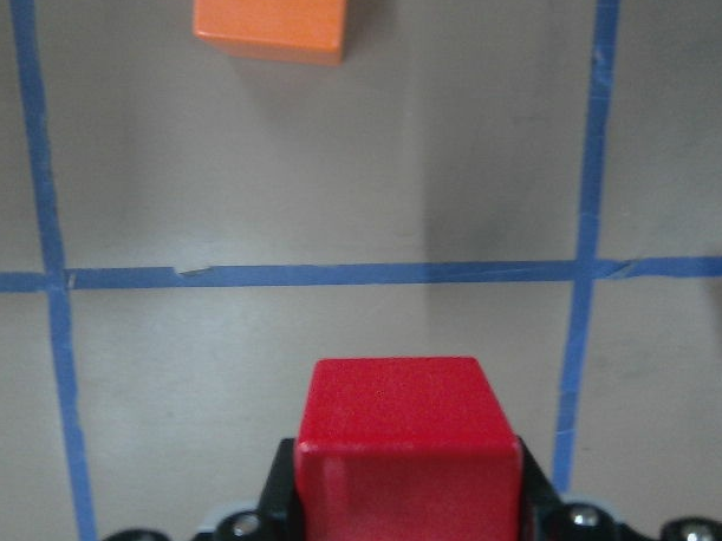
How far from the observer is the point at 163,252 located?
25.2 cm

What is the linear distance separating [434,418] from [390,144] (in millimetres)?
146

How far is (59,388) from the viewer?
26.7cm

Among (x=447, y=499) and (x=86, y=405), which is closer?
(x=447, y=499)

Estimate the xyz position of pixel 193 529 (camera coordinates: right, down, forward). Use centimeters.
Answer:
(-8.8, 13.7, 28.9)

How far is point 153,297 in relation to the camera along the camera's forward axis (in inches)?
10.13

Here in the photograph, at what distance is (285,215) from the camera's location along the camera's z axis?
24.9 centimetres

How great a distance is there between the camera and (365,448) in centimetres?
11.9

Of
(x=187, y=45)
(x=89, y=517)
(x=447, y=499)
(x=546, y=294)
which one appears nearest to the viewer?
(x=447, y=499)

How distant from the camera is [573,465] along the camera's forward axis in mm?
285

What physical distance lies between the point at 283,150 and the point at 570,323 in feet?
0.518

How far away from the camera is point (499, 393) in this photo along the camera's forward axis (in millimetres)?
274

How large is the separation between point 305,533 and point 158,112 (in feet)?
0.606

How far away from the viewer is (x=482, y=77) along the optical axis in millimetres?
236

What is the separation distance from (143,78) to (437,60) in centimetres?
12.6

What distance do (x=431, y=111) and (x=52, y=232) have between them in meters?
0.179

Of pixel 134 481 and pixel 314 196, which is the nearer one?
pixel 314 196

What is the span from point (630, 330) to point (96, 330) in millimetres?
256

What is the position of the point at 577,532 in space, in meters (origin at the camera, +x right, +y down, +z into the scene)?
(0.041, 0.050, 0.105)

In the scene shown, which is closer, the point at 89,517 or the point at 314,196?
the point at 314,196

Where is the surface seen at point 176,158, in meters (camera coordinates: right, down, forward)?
(-0.081, -0.049, 0.242)

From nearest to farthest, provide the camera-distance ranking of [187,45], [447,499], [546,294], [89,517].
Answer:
[447,499]
[187,45]
[546,294]
[89,517]

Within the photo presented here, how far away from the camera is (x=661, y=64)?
237 millimetres
